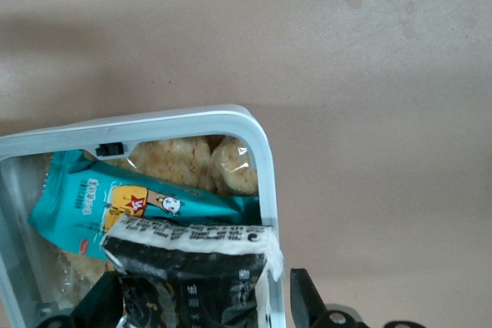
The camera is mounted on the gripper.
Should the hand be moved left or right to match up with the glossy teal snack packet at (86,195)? left
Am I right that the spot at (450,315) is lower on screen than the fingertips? yes
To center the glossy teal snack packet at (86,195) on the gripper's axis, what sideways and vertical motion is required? left 6.1 cm; up 4.2 cm
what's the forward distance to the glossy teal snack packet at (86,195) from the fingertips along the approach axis 0.5 cm
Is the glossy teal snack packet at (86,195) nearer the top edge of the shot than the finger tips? yes
